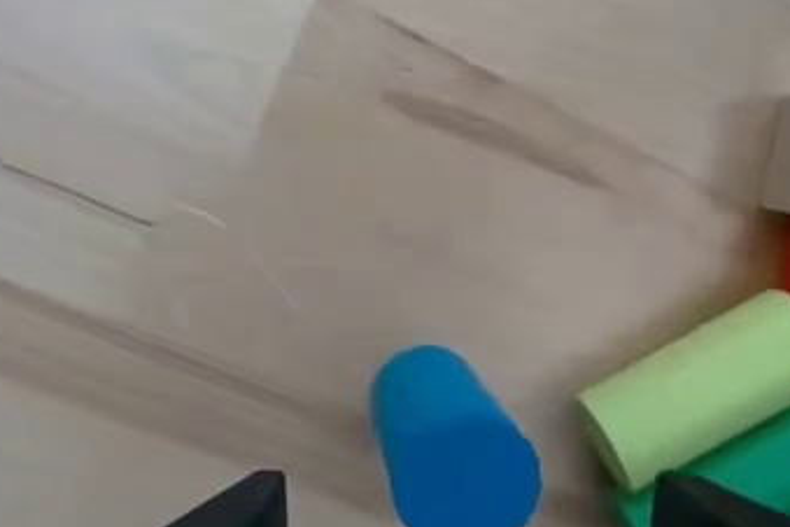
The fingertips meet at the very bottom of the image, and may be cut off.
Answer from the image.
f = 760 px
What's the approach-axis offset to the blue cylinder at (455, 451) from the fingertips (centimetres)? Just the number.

4.1

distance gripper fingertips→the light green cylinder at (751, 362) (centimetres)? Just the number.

11.5

